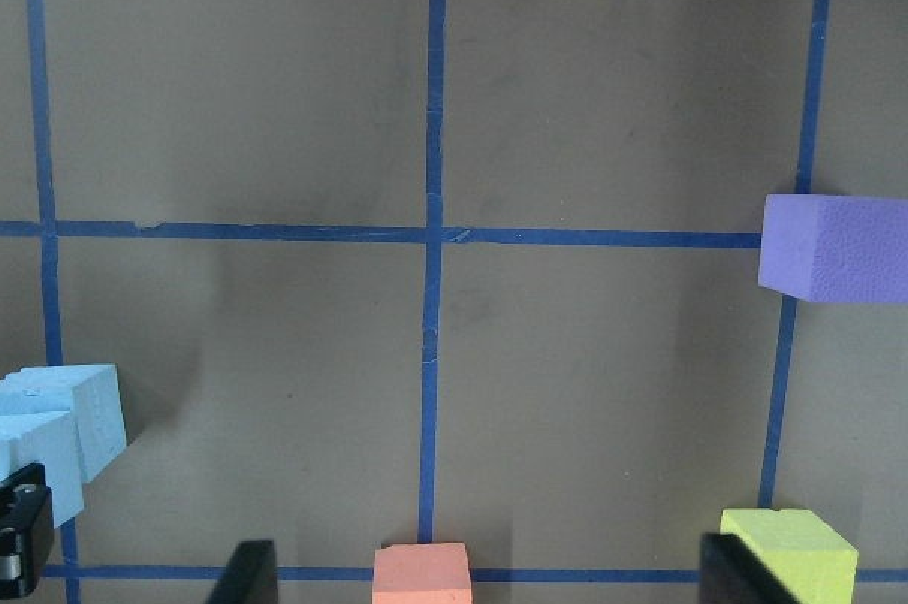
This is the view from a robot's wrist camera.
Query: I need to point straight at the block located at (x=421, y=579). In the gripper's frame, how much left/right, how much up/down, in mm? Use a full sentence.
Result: The in-plane displacement from the gripper axis to the block located at (x=421, y=579) amounts to 20 mm to the left and 149 mm down.
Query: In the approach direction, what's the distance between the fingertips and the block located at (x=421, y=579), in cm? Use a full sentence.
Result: Counting only the direction the gripper points, the block located at (x=421, y=579) is ahead of the jaw tips by 26.8 cm.
